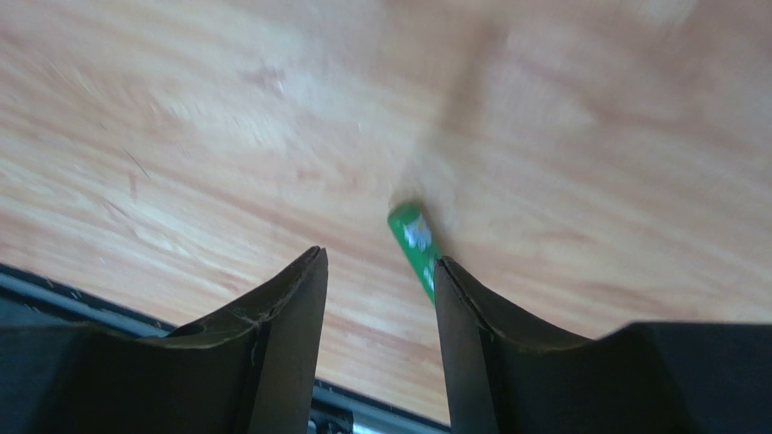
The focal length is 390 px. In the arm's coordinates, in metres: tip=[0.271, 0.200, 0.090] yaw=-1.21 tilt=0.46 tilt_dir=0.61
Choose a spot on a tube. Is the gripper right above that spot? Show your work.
Tube: at (415, 242)
Going straight down, the gripper lands at: (396, 192)
Error right in the image: about 0.011 m
Error up in the image: about -0.022 m
Image right, in the arm's axes = (cos(yaw), sin(yaw)) = (cos(-1.21), sin(-1.21)) = (0.353, -0.936)
Image up, in the arm's axes = (-sin(yaw), cos(yaw)) = (0.936, 0.353)
Move = error right * image right + error up * image up = 0.011 * (0.353, -0.936) + (-0.022) * (0.936, 0.353) = (-0.017, -0.018) m
Goal = tip + move = (0.271, 0.200) + (-0.017, -0.018) = (0.254, 0.182) m
Distance to move = sqrt((-0.017)^2 + (-0.018)^2) = 0.025 m
Lined up (within 0.02 m)? 0.025 >= 0.02, so no
